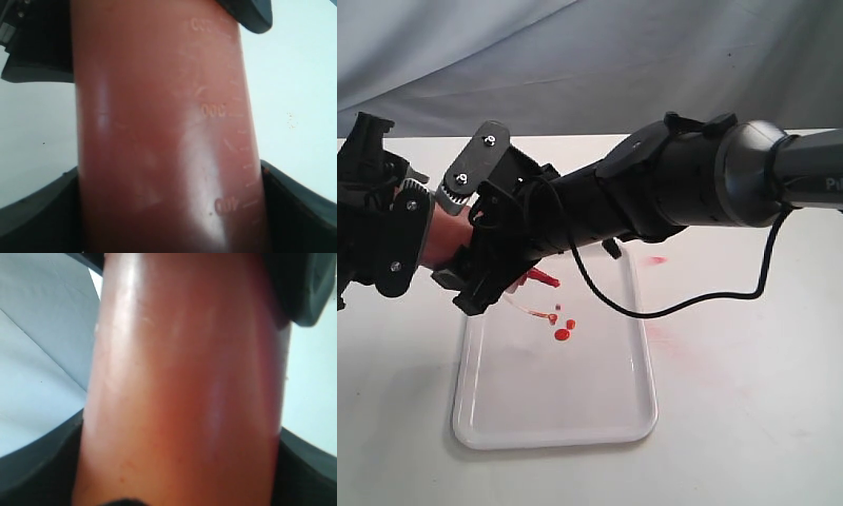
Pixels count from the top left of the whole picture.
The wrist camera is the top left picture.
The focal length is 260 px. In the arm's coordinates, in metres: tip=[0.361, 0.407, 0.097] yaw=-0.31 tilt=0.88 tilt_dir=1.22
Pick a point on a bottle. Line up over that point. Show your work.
Bottle: at (164, 137)
Going straight down, the gripper lands at: (171, 188)
Offset right in the picture: about -0.007 m
Offset up in the picture: about 0.000 m
Picture right, in the arm's axes = (cos(yaw), sin(yaw)) = (cos(-0.31), sin(-0.31)) = (0.952, -0.305)
Picture up, in the arm's axes = (-sin(yaw), cos(yaw)) = (0.305, 0.952)
Move = offset right * picture right + offset up * picture up = -0.007 * (0.952, -0.305) + 0.000 * (0.305, 0.952) = (-0.007, 0.002) m
New position = tip + move = (0.361, 0.407) + (-0.007, 0.002) = (0.354, 0.409) m
Length of the move = sqrt((-0.007)^2 + 0.002^2) = 0.007 m
Lined up to begin with (within 0.02 m)? 0.007 < 0.02, so yes
